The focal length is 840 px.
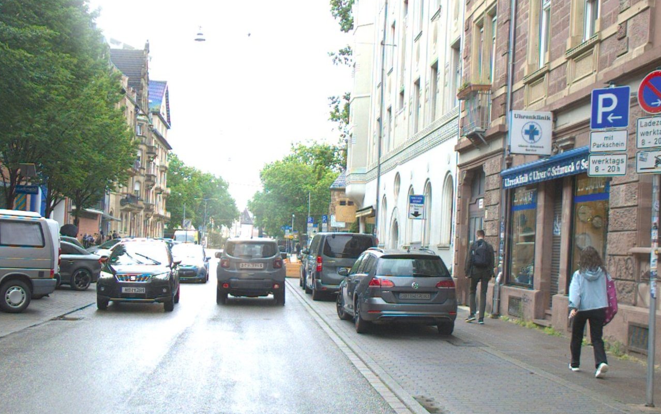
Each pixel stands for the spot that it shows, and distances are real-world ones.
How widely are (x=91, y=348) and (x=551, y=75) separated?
10622mm

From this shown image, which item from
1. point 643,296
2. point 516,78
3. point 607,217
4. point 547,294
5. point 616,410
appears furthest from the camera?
point 516,78

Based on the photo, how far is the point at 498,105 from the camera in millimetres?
20197

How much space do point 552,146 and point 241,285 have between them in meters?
8.10

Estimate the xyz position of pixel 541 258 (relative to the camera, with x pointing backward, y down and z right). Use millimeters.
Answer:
(-17165, 996, 4253)

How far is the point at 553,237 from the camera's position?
1713 cm

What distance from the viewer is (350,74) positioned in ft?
152

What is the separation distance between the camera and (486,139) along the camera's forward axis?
20982 mm

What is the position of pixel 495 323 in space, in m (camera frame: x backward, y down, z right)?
(-17.65, 2.32, 3.45)

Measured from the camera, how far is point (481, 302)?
1766 centimetres

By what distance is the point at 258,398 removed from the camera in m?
8.19

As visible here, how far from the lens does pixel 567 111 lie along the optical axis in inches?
637

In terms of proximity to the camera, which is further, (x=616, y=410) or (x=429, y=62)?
(x=429, y=62)

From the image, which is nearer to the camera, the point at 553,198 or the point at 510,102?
the point at 553,198

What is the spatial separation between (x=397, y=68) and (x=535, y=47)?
17.5 meters

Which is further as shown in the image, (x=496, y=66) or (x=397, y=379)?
(x=496, y=66)

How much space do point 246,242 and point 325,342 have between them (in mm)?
7772

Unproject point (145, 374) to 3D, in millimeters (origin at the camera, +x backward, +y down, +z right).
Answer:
(-9610, 1862, -2173)

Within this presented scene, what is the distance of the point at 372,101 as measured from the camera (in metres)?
43.1

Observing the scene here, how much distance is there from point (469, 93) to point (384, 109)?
17.9 meters

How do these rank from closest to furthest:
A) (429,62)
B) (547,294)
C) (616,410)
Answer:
(616,410)
(547,294)
(429,62)

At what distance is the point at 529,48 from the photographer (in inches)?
736

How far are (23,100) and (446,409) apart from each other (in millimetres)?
16275
